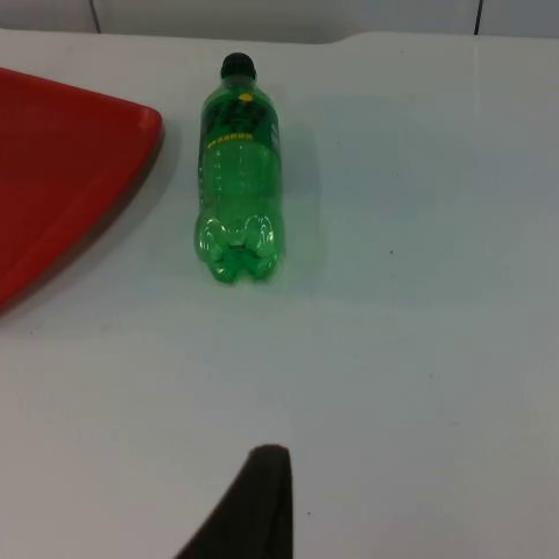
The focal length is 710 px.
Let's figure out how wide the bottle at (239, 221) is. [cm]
6.0cm
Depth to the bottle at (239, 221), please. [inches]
18.9in
